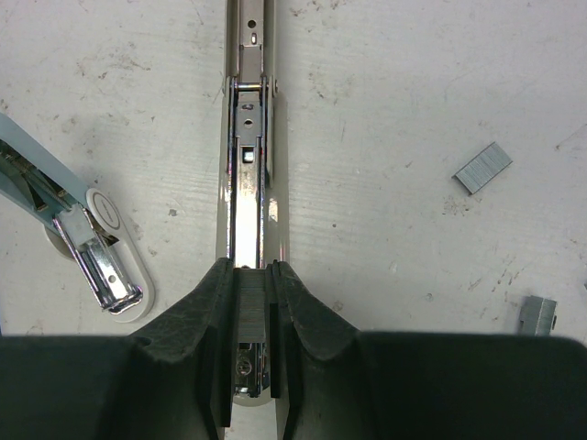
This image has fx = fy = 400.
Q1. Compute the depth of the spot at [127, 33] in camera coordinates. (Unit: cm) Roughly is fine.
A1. 21cm.

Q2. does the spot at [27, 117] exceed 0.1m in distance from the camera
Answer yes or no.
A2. Yes.

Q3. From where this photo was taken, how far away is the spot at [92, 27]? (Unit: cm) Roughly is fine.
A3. 21cm.

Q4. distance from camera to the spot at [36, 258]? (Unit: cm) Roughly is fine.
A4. 20cm.

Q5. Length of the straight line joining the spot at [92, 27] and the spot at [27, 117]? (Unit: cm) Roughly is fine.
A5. 6cm.

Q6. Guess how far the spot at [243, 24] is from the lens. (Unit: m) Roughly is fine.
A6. 0.18m.

